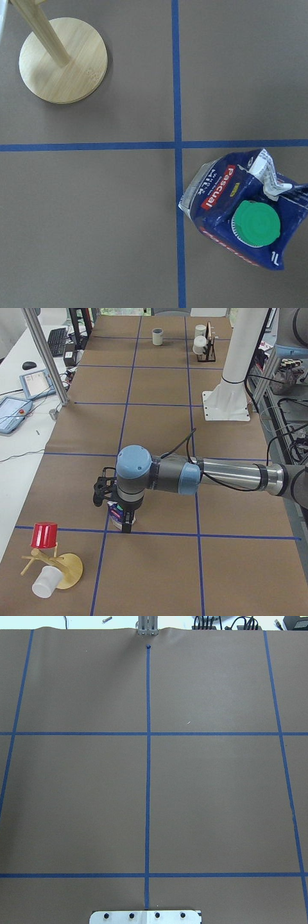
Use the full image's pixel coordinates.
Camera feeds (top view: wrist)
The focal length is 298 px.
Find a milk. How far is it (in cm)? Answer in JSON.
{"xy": [253, 215], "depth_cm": 21.6}
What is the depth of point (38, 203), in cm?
42.0
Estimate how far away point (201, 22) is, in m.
0.441
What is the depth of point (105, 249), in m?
0.409
